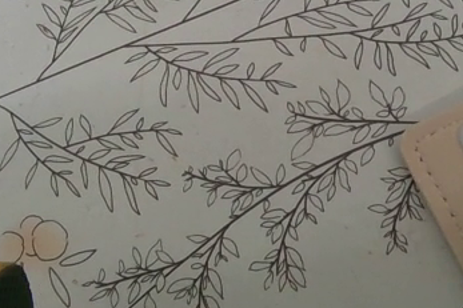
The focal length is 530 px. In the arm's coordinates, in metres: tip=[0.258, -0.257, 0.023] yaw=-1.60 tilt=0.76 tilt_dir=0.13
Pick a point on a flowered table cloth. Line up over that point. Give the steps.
Flowered table cloth: pixel (250, 104)
Spot straight below the gripper: (293, 282)
Offset right in the image ≈ -0.009 m
Offset up in the image ≈ 0.039 m
Image right, in the arm's axes = (cos(yaw), sin(yaw)) = (cos(-1.60), sin(-1.60)) = (-0.029, -1.000)
Image up, in the arm's axes = (-sin(yaw), cos(yaw)) = (1.000, -0.029)
Move = offset right × image right + offset up × image up = -0.009 × (-0.029, -1.000) + 0.039 × (1.000, -0.029) = (0.039, 0.008) m
Goal = tip + move = (0.258, -0.257) + (0.039, 0.008) = (0.297, -0.249) m
Length of the move = √(0.039² + 0.008²) = 0.040 m
Lined up to begin with (within 0.02 m)? 0.040 ≥ 0.02, so no
